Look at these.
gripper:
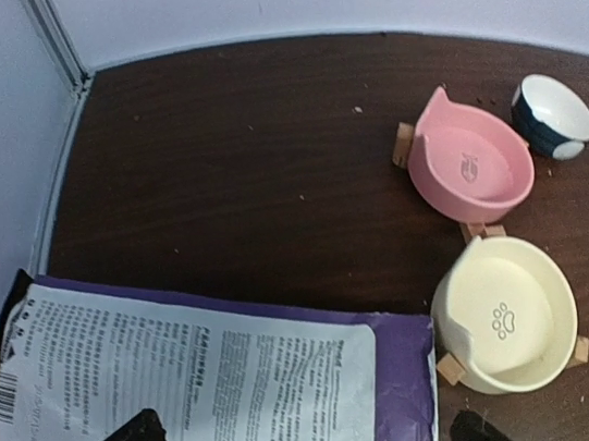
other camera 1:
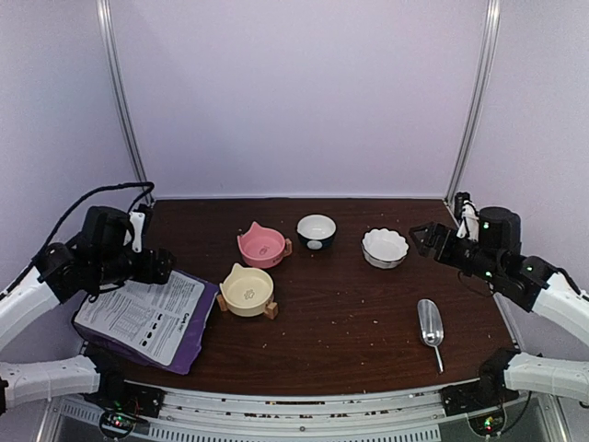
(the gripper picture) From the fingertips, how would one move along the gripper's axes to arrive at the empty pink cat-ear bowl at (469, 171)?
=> right: 16.3 centimetres, then up: 1.5 centimetres, then forward: 28.0 centimetres
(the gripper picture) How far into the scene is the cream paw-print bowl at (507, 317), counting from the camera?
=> 27.5 centimetres
